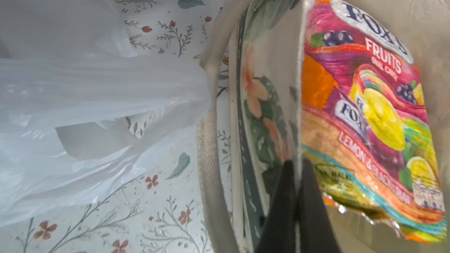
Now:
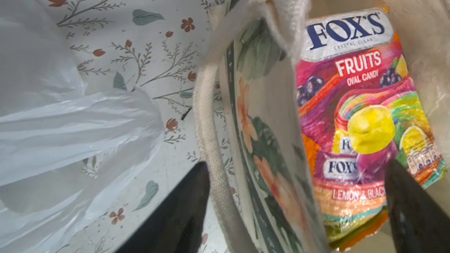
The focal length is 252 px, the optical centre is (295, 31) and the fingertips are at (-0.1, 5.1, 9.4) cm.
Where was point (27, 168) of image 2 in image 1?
[85, 113]
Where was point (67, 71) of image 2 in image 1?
[120, 41]
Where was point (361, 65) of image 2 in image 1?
[385, 58]
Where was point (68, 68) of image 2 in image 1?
[121, 38]
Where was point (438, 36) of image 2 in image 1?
out of view
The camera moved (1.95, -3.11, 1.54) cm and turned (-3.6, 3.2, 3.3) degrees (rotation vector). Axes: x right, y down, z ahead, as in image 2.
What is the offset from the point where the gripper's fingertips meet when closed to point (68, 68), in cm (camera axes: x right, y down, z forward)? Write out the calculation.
Same point in image 1: (121, 38)
Lens distortion: small, but non-square pixels can throw off triangulation
Depth by eye ≈ 24.5 cm
Right of the camera ≈ -22.2 cm
Down from the camera ≈ 3.3 cm
From the fingertips = (right, down, depth) − fingertips = (-22.2, 3.3, 24.5) − (-0.1, 5.1, 9.4) = (-22.1, -1.8, 15.1) cm
Between the fingers? no
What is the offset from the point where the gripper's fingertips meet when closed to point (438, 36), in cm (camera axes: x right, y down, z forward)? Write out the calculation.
Same point in image 1: out of view, so can't triangulate
Depth by eye ≈ 21.9 cm
Right of the camera = (x − centre x) × depth / focal length = (438 − 295) × 21.9 / 252 = 12.4 cm
Down from the camera = (y − centre y) × depth / focal length = (36 − 31) × 21.9 / 252 = 0.4 cm
From the fingertips = (right, down, depth) − fingertips = (12.4, 0.4, 21.9) − (-0.1, 5.1, 9.4) = (12.5, -4.7, 12.5) cm
Between the fingers? no
